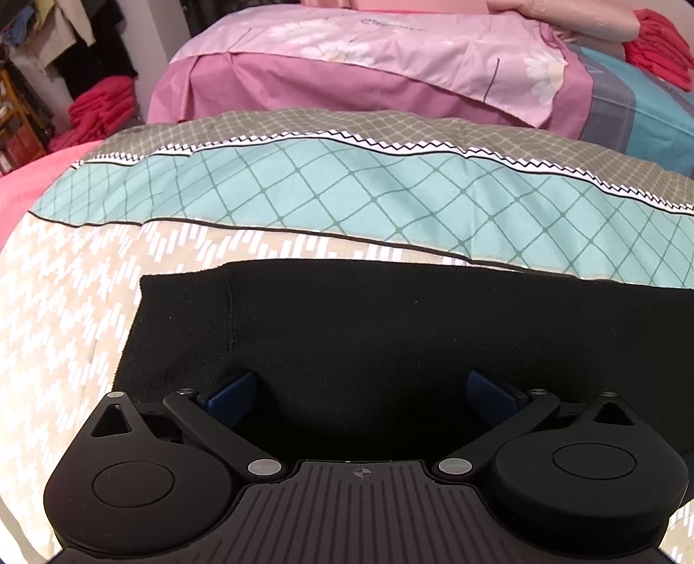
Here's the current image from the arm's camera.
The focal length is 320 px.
What's the camera's distance to the bed at 87,282? (Unit: mm)
(Use 'n/a' if it's out of view.)
183mm

